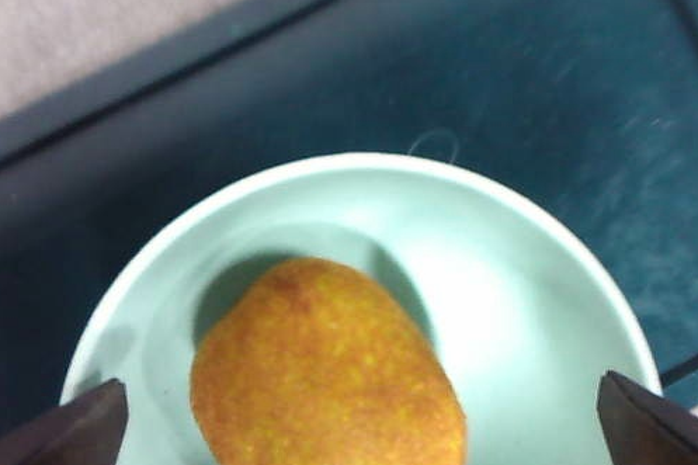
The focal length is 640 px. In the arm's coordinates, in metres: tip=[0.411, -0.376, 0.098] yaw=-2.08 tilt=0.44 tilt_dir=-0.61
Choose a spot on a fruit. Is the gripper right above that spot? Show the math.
Fruit: pixel (326, 410)
Where the gripper would land: (365, 377)
Gap right in the picture ≈ -0.009 m
Gap up in the picture ≈ -0.006 m
Picture right, in the arm's axes = (cos(yaw), sin(yaw)) = (cos(-2.08), sin(-2.08)) = (-0.487, -0.873)
Picture up, in the arm's axes = (-sin(yaw), cos(yaw)) = (0.873, -0.487)
Move = gap right · picture right + gap up · picture up = -0.009 · (-0.487, -0.873) + (-0.006) · (0.873, -0.487) = (-0.001, 0.011) m
Goal = tip + move = (0.411, -0.376) + (-0.001, 0.011) = (0.410, -0.365) m
Distance to move = √((-0.001)² + 0.011²) = 0.011 m
Lined up (within 0.02 m)? 0.011 < 0.02, so yes
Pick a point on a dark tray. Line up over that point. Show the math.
Dark tray: pixel (326, 83)
Where the gripper would land: (365, 377)
Gap right in the picture ≈ -0.009 m
Gap up in the picture ≈ 0.082 m
Picture right, in the arm's axes = (cos(yaw), sin(yaw)) = (cos(-2.08), sin(-2.08)) = (-0.487, -0.873)
Picture up, in the arm's axes = (-sin(yaw), cos(yaw)) = (0.873, -0.487)
Move = gap right · picture right + gap up · picture up = -0.009 · (-0.487, -0.873) + 0.082 · (0.873, -0.487) = (0.076, -0.032) m
Goal = tip + move = (0.411, -0.376) + (0.076, -0.032) = (0.487, -0.408) m
Distance to move = √(0.076² + (-0.032)²) = 0.082 m
Lined up already (within 0.02 m)? 0.082 ≥ 0.02, so no
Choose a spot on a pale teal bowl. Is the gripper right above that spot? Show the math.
Pale teal bowl: pixel (538, 325)
Where the gripper would land: (365, 377)
Gap right in the picture ≈ 0.046 m
Gap up in the picture ≈ 0.011 m
Picture right, in the arm's axes = (cos(yaw), sin(yaw)) = (cos(-2.08), sin(-2.08)) = (-0.487, -0.873)
Picture up, in the arm's axes = (-sin(yaw), cos(yaw)) = (0.873, -0.487)
Move = gap right · picture right + gap up · picture up = 0.046 · (-0.487, -0.873) + 0.011 · (0.873, -0.487) = (-0.013, -0.046) m
Goal = tip + move = (0.411, -0.376) + (-0.013, -0.046) = (0.398, -0.422) m
Distance to move = √((-0.013)² + (-0.046)²) = 0.048 m
Lined up (within 0.02 m)? 0.048 ≥ 0.02, so no
